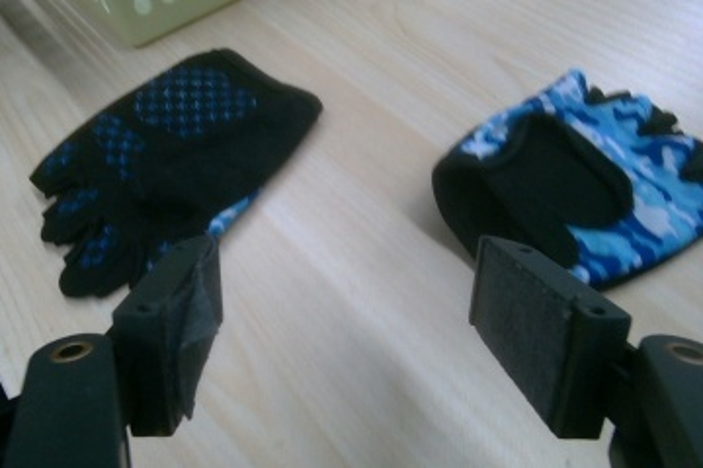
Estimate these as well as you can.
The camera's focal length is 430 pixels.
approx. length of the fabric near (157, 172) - 125 millimeters
